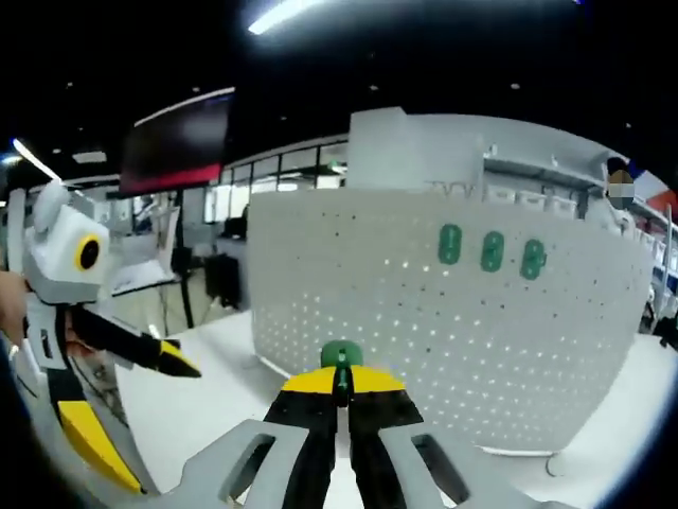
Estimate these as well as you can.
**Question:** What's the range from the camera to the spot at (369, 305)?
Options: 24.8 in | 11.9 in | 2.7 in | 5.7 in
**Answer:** 11.9 in

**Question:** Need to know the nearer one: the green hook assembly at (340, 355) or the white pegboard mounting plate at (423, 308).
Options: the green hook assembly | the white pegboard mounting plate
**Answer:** the green hook assembly

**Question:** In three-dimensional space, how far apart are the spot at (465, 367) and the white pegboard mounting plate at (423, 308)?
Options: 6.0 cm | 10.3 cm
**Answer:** 10.3 cm

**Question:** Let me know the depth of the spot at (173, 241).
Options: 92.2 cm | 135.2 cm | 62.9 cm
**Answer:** 62.9 cm

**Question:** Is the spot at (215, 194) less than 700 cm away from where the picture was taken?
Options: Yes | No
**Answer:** Yes

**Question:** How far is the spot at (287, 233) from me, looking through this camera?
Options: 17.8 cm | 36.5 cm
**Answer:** 36.5 cm

